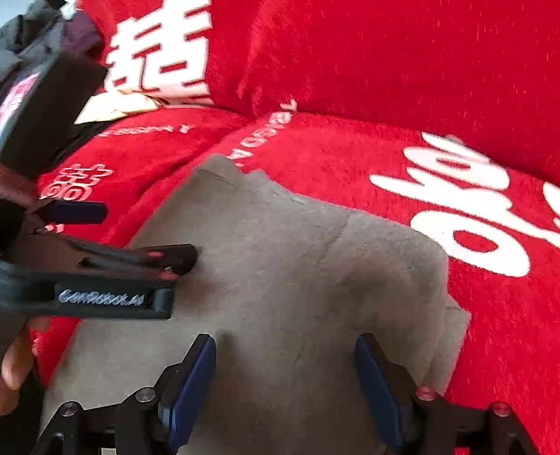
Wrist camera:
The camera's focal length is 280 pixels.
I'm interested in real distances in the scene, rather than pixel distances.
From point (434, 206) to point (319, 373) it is 7.8 inches.
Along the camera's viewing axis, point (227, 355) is 4.7 inches out.
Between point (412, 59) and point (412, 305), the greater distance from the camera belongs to point (412, 59).
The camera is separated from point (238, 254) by 6.5 inches.
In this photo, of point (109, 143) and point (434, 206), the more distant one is point (109, 143).
